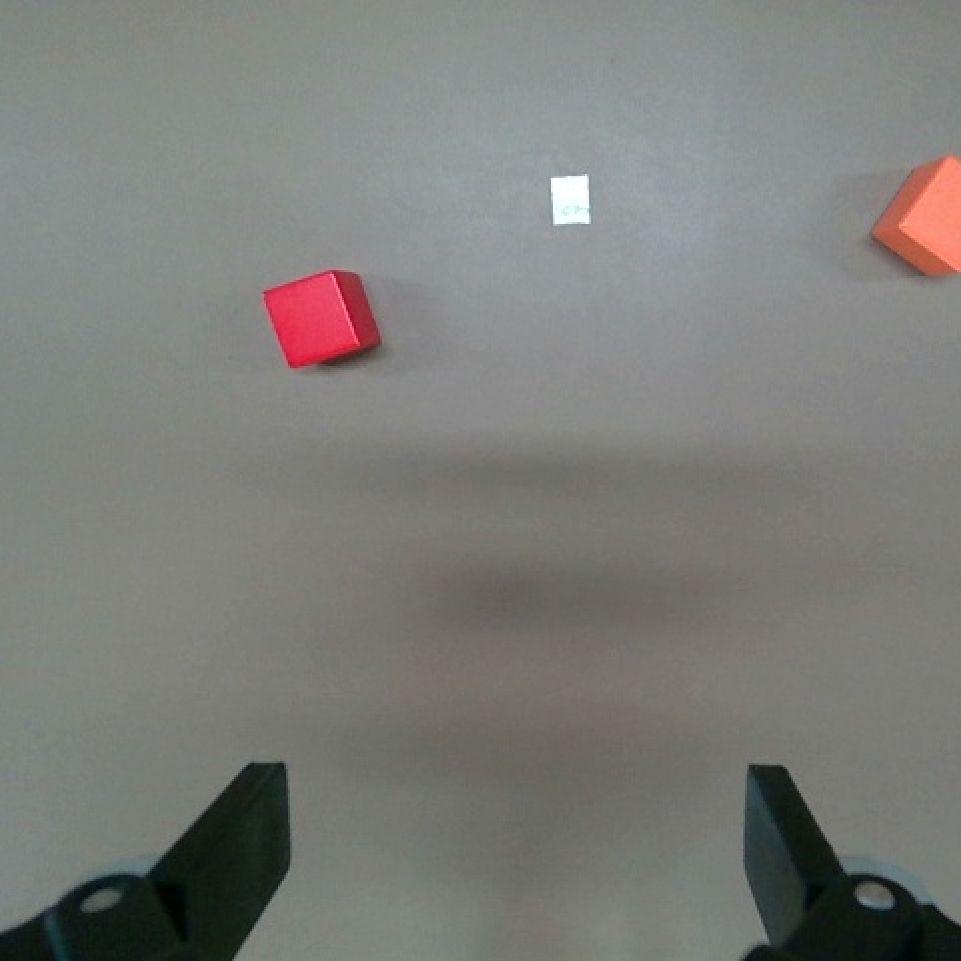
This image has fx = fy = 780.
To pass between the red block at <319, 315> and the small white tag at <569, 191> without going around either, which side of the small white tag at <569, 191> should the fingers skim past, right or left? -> left
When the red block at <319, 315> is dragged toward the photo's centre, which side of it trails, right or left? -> left
